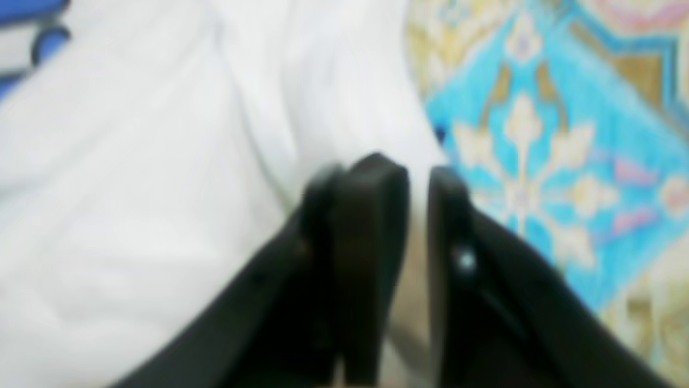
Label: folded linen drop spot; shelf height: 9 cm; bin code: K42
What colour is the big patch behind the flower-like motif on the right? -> Bright light blue
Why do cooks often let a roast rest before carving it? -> Resting helps the meat hold on to its juices when it is cut.
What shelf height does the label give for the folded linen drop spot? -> The label gives a shelf height of 9 cm.
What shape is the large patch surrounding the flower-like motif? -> A diamond
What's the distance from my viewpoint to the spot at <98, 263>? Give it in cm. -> 18.9
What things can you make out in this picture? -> White fabric, a patterned surface, dark gripper fingers
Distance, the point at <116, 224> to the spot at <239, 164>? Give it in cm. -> 4.9
